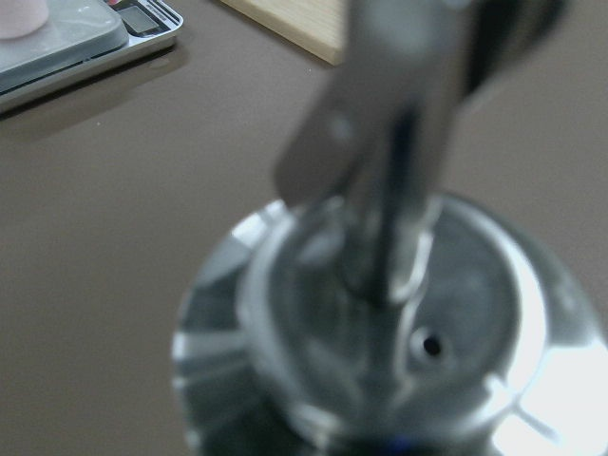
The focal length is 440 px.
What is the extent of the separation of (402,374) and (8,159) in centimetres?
33.9

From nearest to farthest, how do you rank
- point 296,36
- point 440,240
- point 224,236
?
point 440,240 < point 224,236 < point 296,36

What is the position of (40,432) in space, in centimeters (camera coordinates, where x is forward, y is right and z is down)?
(20.5, -12.4, 9.7)

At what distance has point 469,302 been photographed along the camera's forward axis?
134 mm

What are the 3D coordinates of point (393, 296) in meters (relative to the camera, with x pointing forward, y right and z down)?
(0.127, 0.026, 0.020)

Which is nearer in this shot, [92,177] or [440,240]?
[440,240]

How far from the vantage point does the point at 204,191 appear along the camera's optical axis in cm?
29.8

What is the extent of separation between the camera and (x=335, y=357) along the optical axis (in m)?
0.121

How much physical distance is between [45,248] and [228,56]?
0.232m

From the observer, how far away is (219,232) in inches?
10.81

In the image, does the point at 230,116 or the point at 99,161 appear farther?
the point at 230,116

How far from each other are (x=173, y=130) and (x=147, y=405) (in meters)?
0.207

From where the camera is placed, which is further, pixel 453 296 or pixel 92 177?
pixel 92 177

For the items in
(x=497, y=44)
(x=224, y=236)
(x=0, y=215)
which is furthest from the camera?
(x=0, y=215)

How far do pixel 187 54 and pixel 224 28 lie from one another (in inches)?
2.19

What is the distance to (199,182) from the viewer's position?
0.303 m

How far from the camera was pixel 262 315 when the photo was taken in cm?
13.1

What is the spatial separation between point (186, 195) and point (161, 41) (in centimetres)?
18.6

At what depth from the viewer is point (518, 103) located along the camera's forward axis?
1.112 feet

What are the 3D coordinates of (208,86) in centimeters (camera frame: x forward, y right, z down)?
(37.3, -8.2, -11.9)

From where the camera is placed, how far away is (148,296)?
248 millimetres

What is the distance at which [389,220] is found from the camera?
0.343 feet
